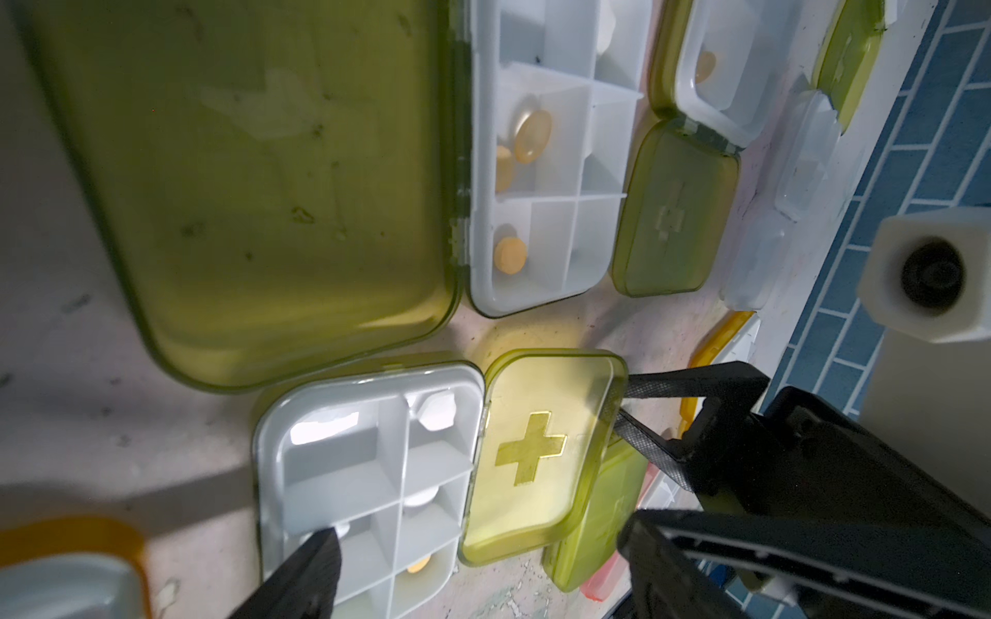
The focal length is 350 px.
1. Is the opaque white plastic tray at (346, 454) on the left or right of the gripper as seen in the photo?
left
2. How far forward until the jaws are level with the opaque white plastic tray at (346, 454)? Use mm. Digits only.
17
